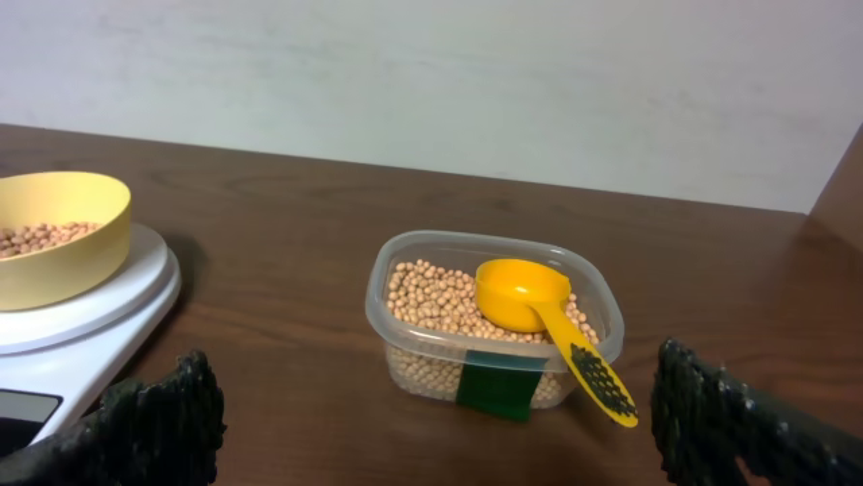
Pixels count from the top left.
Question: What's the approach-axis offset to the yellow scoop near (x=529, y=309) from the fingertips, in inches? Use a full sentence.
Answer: The gripper's remaining advance to be level with the yellow scoop near (x=529, y=309) is 6.5 in.

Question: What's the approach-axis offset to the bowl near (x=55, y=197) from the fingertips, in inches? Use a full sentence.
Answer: The gripper's remaining advance to be level with the bowl near (x=55, y=197) is 9.2 in.

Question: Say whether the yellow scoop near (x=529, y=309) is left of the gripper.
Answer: No.

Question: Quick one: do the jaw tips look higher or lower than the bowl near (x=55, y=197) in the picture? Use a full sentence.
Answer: The jaw tips are lower in the picture.

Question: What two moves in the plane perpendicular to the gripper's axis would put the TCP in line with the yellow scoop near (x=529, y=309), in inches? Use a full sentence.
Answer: To line the gripper up with the yellow scoop near (x=529, y=309) in its own frame, it should move 2.5 in to the right and 3.3 in down.

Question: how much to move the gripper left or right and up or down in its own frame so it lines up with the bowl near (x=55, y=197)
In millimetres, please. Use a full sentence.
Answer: To center the bowl near (x=55, y=197) on the tool axis, the gripper moves 280 mm to the left and 34 mm down.

